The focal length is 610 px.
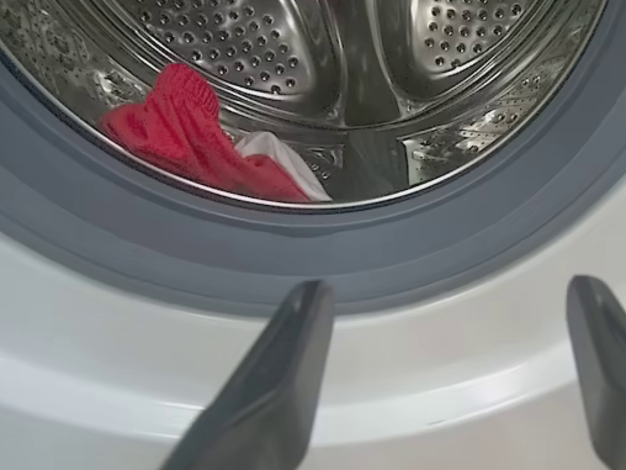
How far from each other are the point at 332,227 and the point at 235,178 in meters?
0.062

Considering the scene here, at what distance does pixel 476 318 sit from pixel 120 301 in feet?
0.576

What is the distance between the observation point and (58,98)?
316 mm

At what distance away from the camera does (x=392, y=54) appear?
0.492 m

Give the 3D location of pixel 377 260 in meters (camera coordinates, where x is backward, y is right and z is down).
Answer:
(-0.296, 0.032, 0.013)

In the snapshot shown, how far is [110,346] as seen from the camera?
0.329m

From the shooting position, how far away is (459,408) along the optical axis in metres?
0.336

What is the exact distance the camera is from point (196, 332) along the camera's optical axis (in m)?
0.323

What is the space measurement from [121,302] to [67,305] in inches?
0.95

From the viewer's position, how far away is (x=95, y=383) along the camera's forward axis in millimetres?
341

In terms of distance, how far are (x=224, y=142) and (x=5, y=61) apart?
103mm

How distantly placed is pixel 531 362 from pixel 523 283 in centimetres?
5.4

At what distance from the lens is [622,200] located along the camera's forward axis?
0.859 feet

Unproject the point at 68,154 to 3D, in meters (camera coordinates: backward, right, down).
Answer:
(-0.305, -0.111, -0.037)

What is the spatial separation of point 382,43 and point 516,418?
313mm

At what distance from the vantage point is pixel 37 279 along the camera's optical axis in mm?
303

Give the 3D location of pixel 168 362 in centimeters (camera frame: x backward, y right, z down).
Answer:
(-33.6, -7.2, 6.5)

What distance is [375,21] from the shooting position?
48.5cm
